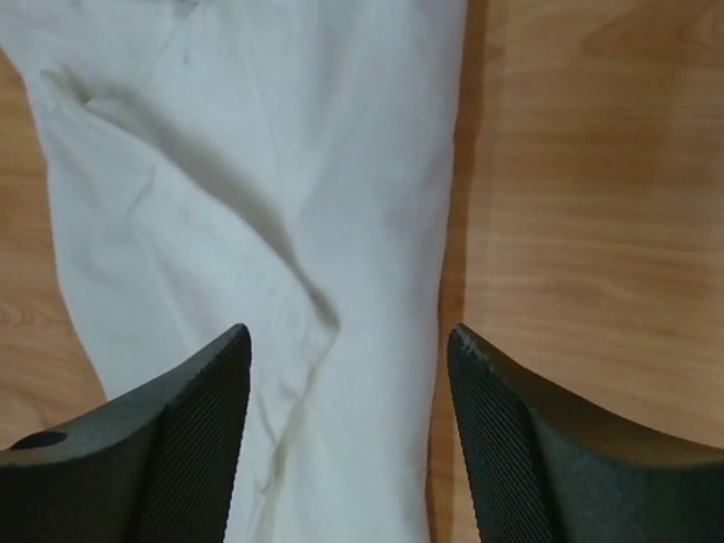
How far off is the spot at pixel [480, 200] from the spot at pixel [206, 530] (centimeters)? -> 13.7 centimeters
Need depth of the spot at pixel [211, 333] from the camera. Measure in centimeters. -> 28.0 centimeters
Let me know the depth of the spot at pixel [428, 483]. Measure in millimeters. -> 254 millimeters
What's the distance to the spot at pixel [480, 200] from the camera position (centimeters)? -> 19.5 centimeters
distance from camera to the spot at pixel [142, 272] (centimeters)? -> 29.0 centimeters
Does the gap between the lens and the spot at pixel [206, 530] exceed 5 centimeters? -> yes
